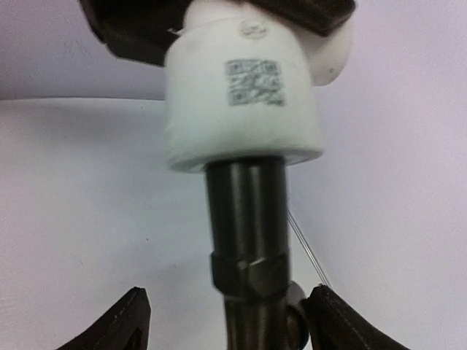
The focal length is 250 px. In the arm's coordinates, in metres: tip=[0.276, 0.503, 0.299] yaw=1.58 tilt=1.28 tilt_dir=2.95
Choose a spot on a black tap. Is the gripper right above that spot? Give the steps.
Black tap: at (246, 219)
Going straight down, the gripper lands at: (111, 336)
Error right in the picture ≈ -0.033 m, after correcting for the viewing angle (in raw pixels, the point is right of the landing spot)
Error up in the picture ≈ 0.000 m
Picture right, in the arm's axes = (cos(yaw), sin(yaw)) = (cos(1.58), sin(1.58)) = (-0.009, 1.000)
Picture up, in the arm's axes = (-sin(yaw), cos(yaw)) = (-1.000, -0.009)
Move = error right × picture right + error up × picture up = -0.033 × (-0.009, 1.000) + 0.000 × (-1.000, -0.009) = (0.000, -0.033) m
Target = tip + move = (0.276, 0.503) + (0.000, -0.033) = (0.276, 0.470) m
Length of the move = √(0.000² + (-0.033)²) = 0.033 m
Lined up (within 0.02 m)? 0.033 ≥ 0.02, so no
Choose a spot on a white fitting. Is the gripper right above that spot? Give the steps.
White fitting: at (244, 95)
Going straight down, the gripper lands at: (111, 336)
Error right in the picture ≈ -0.045 m, after correcting for the viewing angle (in raw pixels, the point is right of the landing spot)
Error up in the picture ≈ 0.012 m
Picture right, in the arm's axes = (cos(yaw), sin(yaw)) = (cos(1.58), sin(1.58)) = (-0.009, 1.000)
Picture up, in the arm's axes = (-sin(yaw), cos(yaw)) = (-1.000, -0.009)
Move = error right × picture right + error up × picture up = -0.045 × (-0.009, 1.000) + 0.012 × (-1.000, -0.009) = (-0.012, -0.045) m
Target = tip + move = (0.276, 0.503) + (-0.012, -0.045) = (0.264, 0.458) m
Length of the move = √((-0.012)² + (-0.045)²) = 0.047 m
Lined up (within 0.02 m)? 0.047 ≥ 0.02, so no
